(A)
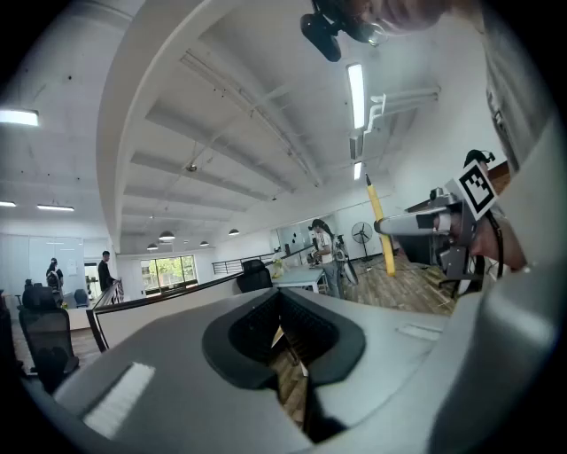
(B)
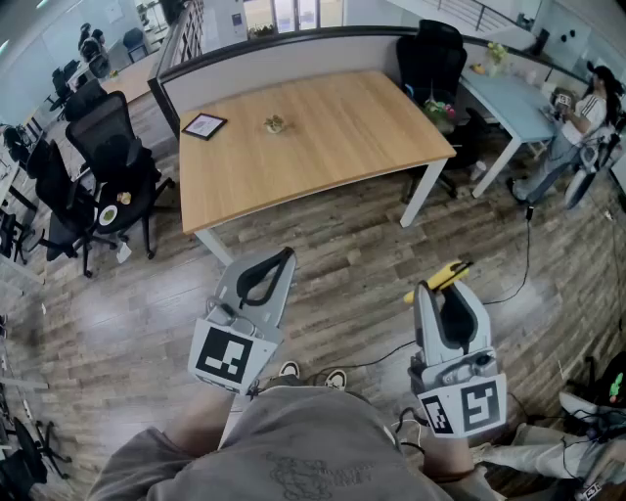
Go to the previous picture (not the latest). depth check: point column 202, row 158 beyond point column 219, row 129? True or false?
true
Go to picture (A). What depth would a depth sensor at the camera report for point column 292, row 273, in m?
2.21
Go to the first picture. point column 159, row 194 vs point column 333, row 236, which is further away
point column 159, row 194
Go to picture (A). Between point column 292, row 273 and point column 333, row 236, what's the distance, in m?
0.93
